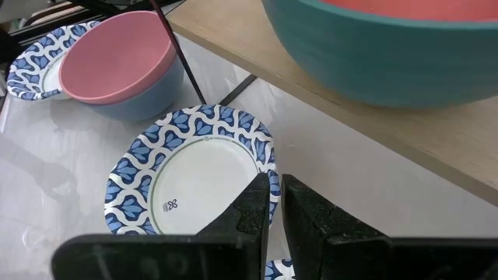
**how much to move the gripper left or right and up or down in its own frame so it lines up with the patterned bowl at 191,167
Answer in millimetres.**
left 87 millimetres, down 81 millimetres

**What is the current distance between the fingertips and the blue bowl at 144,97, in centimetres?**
24.5 centimetres

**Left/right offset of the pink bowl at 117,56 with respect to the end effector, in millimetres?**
left 212 millimetres

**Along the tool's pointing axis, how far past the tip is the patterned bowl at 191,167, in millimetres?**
179 millimetres

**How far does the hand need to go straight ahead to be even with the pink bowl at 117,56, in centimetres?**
29.1 centimetres

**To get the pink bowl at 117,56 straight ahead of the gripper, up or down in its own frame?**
up

